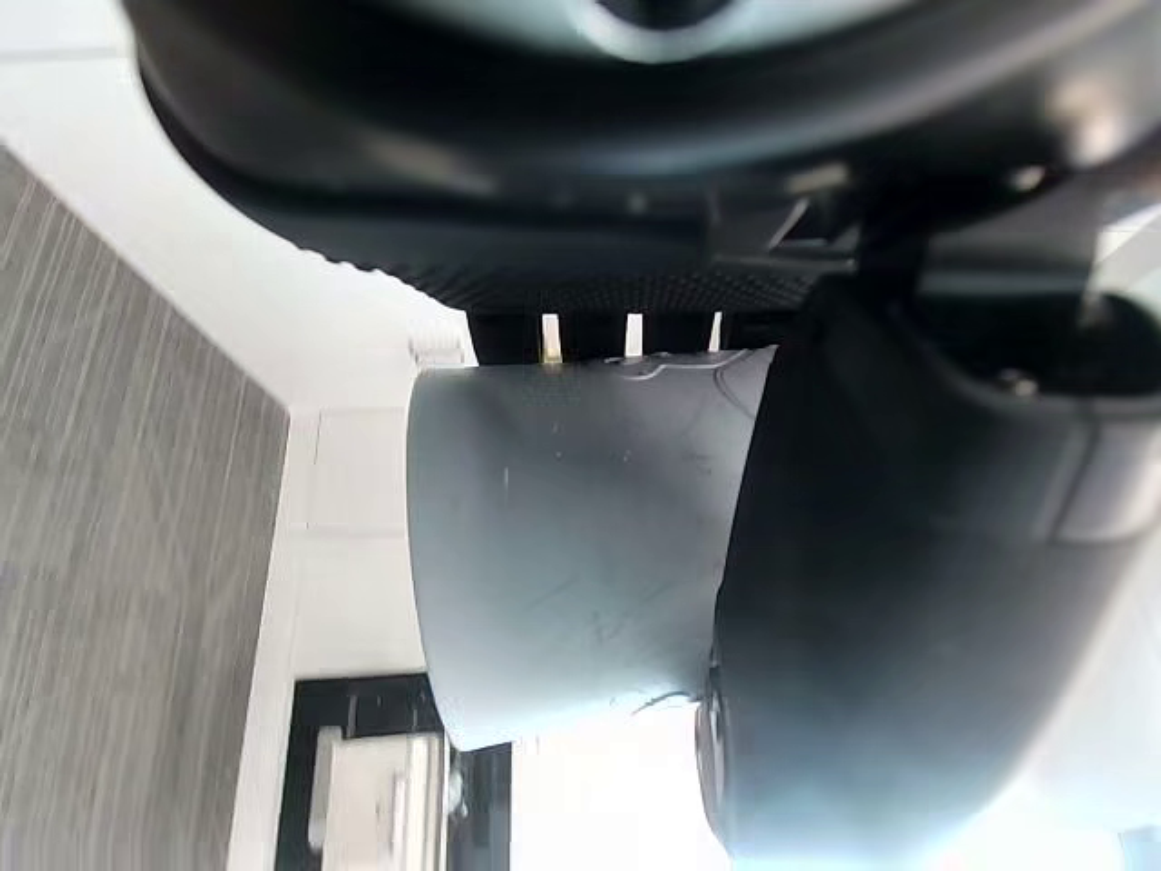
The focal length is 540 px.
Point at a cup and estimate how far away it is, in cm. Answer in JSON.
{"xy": [565, 547], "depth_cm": 7.9}
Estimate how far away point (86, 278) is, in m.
0.955
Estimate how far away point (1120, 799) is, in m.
0.117
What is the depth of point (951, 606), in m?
0.050
